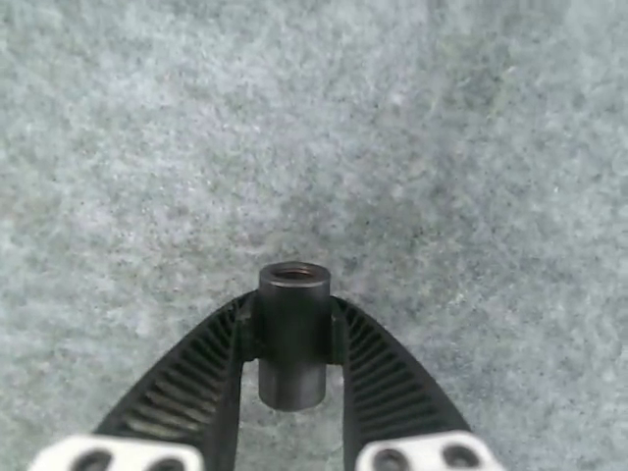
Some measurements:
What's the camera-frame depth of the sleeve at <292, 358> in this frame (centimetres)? 11.4 centimetres
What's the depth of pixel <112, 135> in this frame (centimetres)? 12.9 centimetres
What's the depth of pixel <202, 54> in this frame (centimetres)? 12.9 centimetres
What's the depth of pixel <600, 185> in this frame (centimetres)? 14.2 centimetres
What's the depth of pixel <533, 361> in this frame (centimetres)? 14.7 centimetres
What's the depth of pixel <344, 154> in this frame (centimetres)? 13.4 centimetres
